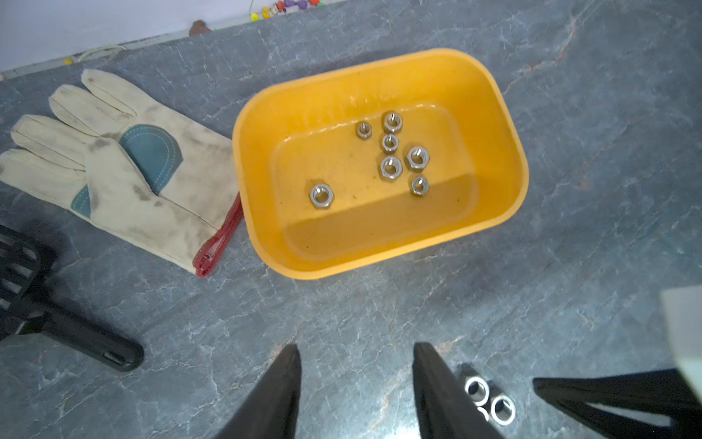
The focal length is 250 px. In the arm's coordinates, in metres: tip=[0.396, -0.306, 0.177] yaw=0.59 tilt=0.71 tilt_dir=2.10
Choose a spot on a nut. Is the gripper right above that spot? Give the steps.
Nut: pixel (391, 165)
Spot straight below the gripper: (345, 308)
Gap right in the image ≈ 0.050 m
Gap up in the image ≈ 0.143 m
Image right, in the arm's axes = (cos(yaw), sin(yaw)) = (cos(0.59), sin(0.59)) = (0.831, 0.556)
Image up, in the arm's axes = (-sin(yaw), cos(yaw)) = (-0.556, 0.831)
Move = gap right × image right + gap up × image up = 0.050 × (0.831, 0.556) + 0.143 × (-0.556, 0.831) = (-0.038, 0.147) m
Target = tip + move = (0.396, -0.306) + (-0.038, 0.147) = (0.358, -0.159) m
Distance to move = √((-0.038)² + 0.147²) = 0.152 m
Lined up (within 0.02 m)? 0.152 ≥ 0.02, so no
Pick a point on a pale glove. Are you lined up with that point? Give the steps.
Pale glove: pixel (152, 186)
Spot straight below the gripper: (345, 308)
Gap right in the image ≈ -0.205 m
Gap up in the image ≈ 0.117 m
Image right, in the arm's axes = (cos(yaw), sin(yaw)) = (cos(0.59), sin(0.59)) = (0.831, 0.556)
Image up, in the arm's axes = (-sin(yaw), cos(yaw)) = (-0.556, 0.831)
Move = gap right × image right + gap up × image up = -0.205 × (0.831, 0.556) + 0.117 × (-0.556, 0.831) = (-0.235, -0.017) m
Target = tip + move = (0.396, -0.306) + (-0.235, -0.017) = (0.161, -0.323) m
Distance to move = √((-0.235)² + (-0.017)²) = 0.236 m
Lined up (within 0.02 m)? 0.236 ≥ 0.02, so no
